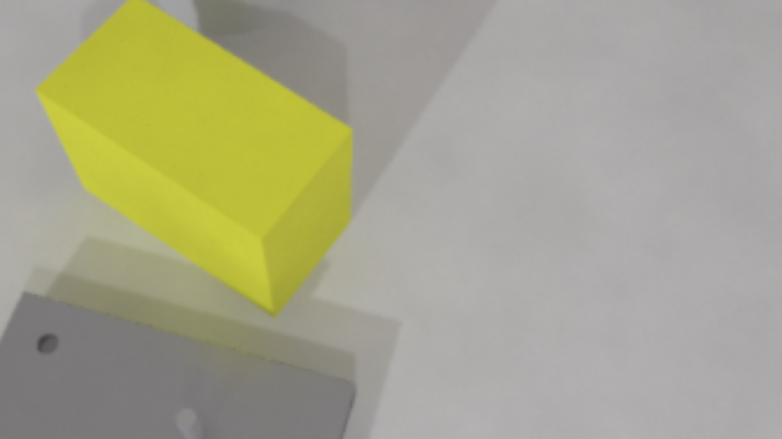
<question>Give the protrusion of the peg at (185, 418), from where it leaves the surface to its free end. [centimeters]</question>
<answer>2.5</answer>
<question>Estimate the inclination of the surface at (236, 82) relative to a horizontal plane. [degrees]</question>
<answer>0</answer>
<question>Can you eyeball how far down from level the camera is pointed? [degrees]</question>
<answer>65</answer>
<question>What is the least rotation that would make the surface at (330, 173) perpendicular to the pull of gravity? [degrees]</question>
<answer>89</answer>
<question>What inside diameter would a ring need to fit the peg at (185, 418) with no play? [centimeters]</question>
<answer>0.7</answer>
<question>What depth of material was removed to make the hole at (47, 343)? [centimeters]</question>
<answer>0.6</answer>
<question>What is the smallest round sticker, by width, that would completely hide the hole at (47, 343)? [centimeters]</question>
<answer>0.8</answer>
